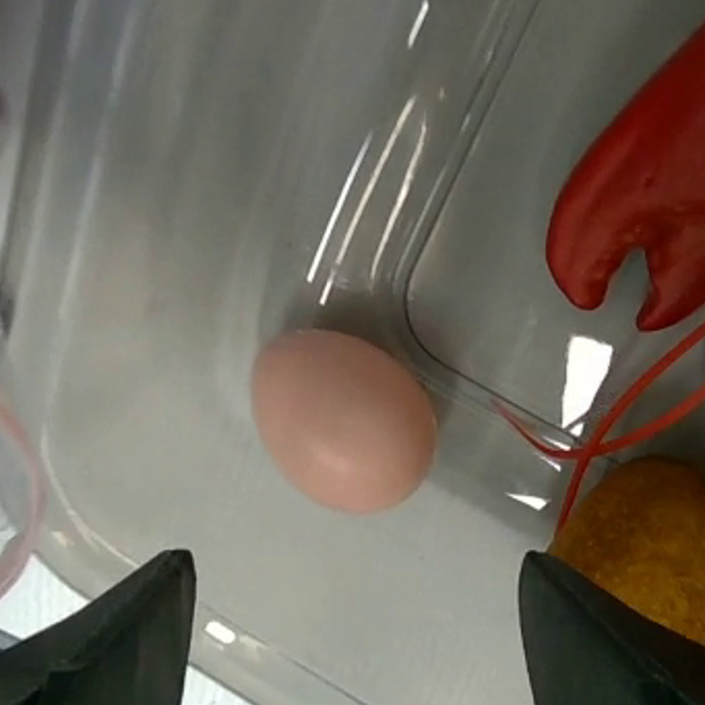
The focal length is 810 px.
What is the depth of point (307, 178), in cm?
23.3
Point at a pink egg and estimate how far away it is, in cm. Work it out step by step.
Position in the image: (344, 416)
Edge pixels: (255, 421), (435, 421)
Size in the image = 435 - 255 = 180 px
Actual size: about 5.1 cm
Depth = focal length * actual size / size in the image = 810 * 5.1 / 180 = 22.9 cm
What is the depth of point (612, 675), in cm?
9.5
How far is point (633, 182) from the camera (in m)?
0.185
